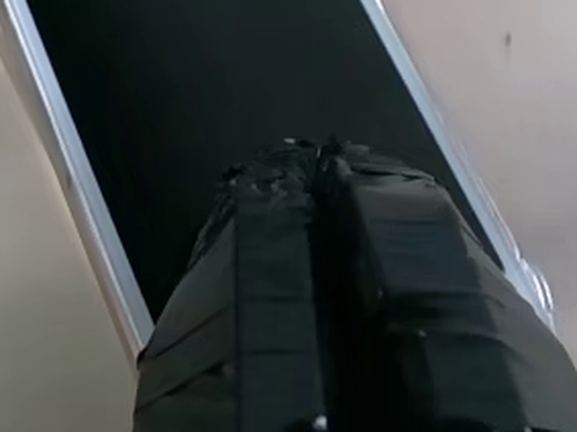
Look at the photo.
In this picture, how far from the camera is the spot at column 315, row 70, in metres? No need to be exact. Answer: 0.13 metres
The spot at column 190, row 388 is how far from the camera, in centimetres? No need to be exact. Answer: 6 centimetres
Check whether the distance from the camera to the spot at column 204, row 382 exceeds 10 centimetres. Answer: no
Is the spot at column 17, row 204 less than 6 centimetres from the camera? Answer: no
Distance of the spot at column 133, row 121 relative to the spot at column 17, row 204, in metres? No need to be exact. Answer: 0.02 metres
